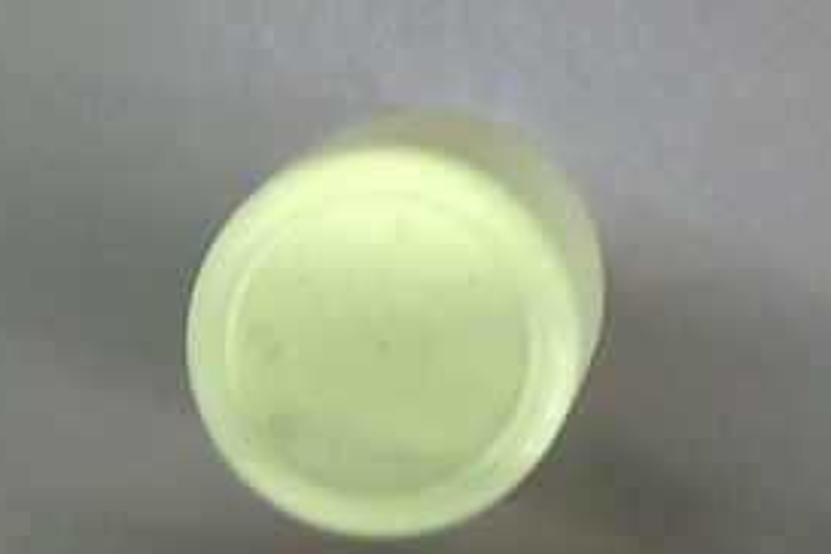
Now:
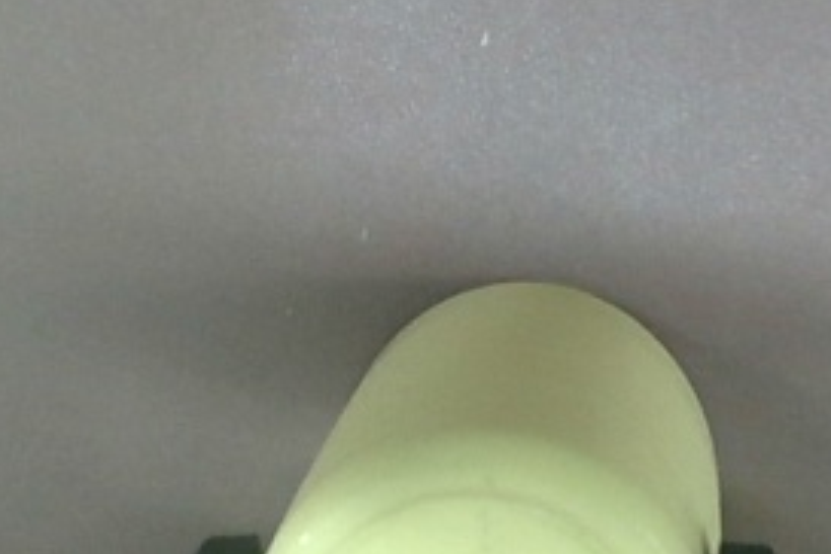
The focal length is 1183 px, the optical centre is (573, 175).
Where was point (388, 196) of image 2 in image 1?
[294, 5]
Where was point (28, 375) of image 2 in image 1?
out of view
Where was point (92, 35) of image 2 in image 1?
out of view
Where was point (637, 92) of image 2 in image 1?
out of view
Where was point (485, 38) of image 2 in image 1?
out of view
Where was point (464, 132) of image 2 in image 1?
out of view
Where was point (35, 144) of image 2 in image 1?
out of view
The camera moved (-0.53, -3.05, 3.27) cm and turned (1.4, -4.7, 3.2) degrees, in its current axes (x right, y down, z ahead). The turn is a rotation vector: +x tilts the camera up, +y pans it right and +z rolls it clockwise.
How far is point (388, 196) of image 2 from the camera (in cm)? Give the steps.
Same point in image 1: (294, 5)
Lens distortion: small
Without the rotation = (294, 5) rotated by (-1.4, 4.7, -3.2) degrees = (387, 50)
Disparity in y = 50 - 196 = -146 px
Pixels from centre = 50 - 175 = -125 px
Depth = (focal length * move down - pixels from centre * move ahead) / disparity = (1183 * (-3.05) - (-125) * 3.27) / (-146) = (-3608.15 - (-408.75)) / (-146) = -3199.4 / (-146) = 21.9 cm
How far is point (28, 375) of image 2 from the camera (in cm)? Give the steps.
Same point in image 1: out of view, so can't triangulate
Depth by eye ~ 21.9 cm
